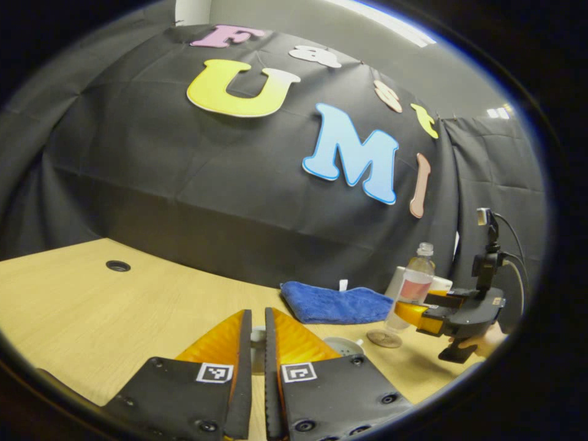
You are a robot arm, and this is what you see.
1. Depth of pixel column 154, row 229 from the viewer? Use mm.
~417mm
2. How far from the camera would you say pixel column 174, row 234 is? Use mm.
~436mm
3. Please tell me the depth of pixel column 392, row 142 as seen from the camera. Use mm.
~691mm
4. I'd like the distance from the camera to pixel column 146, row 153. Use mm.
~386mm
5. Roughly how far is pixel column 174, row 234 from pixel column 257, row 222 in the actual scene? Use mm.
~227mm
